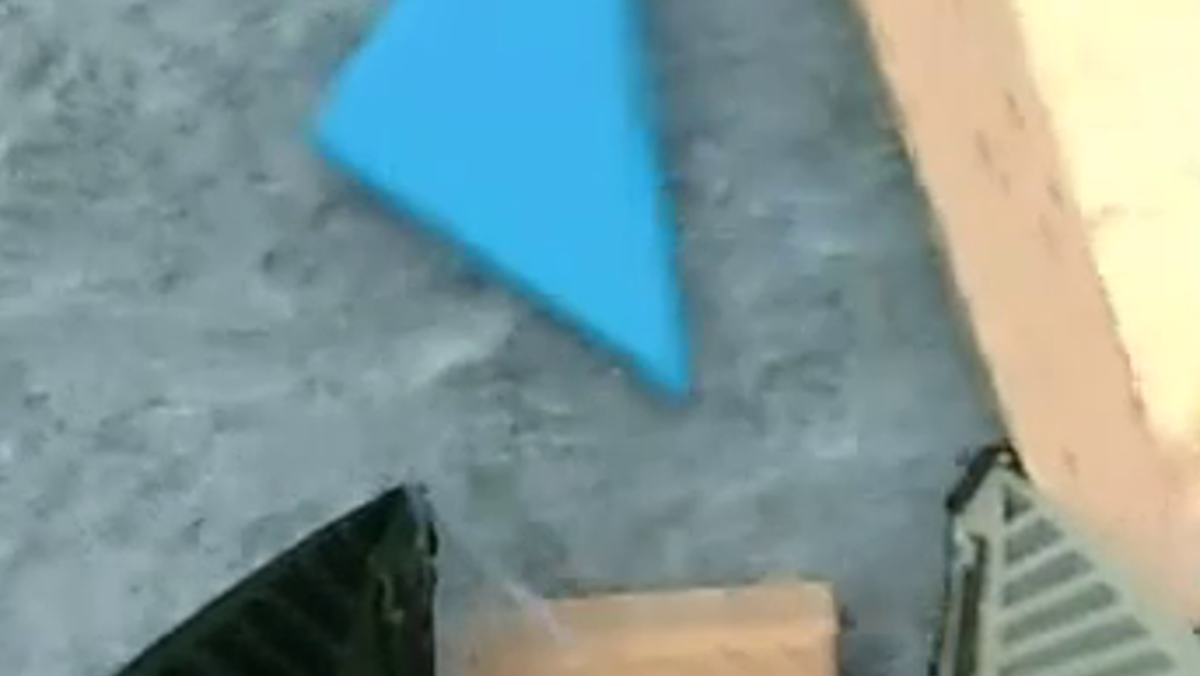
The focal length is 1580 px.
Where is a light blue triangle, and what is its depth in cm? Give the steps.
Position in the image: (495, 106)
Endpoints: (327, 102), (646, 61)
Size in pixels = √((646 - 327)² + (102 - 61)²) = 322 px
True size ≈ 2.3 cm
Depth = focal length · true size / size in pixels = 1580 · 2.3 / 322 = 11.3 cm
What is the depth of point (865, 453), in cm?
12.6
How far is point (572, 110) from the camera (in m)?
0.111
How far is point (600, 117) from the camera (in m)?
0.111
